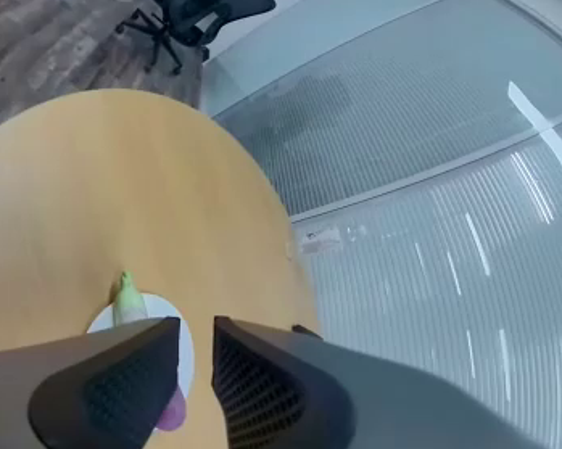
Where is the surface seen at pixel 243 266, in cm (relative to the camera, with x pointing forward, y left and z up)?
(50.3, 7.4, -8.8)

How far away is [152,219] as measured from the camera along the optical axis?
0.985ft

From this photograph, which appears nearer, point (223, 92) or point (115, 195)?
point (115, 195)

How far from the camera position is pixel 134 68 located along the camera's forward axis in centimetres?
126.4

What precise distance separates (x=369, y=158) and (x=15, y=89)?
5.290 feet

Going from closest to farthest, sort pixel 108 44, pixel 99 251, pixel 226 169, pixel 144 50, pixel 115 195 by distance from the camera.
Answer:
1. pixel 99 251
2. pixel 115 195
3. pixel 226 169
4. pixel 108 44
5. pixel 144 50

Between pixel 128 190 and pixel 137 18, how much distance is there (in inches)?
87.78

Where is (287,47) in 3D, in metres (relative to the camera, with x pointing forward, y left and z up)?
(1.710, -0.134, 1.398)

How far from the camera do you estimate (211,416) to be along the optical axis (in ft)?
1.021

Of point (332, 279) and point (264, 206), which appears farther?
point (332, 279)

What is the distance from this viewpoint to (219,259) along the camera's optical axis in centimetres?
42.9

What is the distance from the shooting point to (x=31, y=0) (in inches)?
21.07

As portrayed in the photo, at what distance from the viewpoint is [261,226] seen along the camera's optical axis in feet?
2.101

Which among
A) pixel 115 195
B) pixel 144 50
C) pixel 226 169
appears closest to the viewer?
pixel 115 195

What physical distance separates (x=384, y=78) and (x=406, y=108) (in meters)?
0.259

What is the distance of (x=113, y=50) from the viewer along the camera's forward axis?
110.1cm

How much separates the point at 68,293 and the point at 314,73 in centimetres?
171.6

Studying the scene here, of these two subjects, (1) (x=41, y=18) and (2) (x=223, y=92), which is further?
(2) (x=223, y=92)

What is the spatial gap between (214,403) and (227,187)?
16.37 inches

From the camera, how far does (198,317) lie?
34.0cm

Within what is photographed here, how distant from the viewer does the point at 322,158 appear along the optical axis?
3.954 feet

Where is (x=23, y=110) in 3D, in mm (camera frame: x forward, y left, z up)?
(560, 1027, 475)

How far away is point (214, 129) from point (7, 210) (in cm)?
48.8
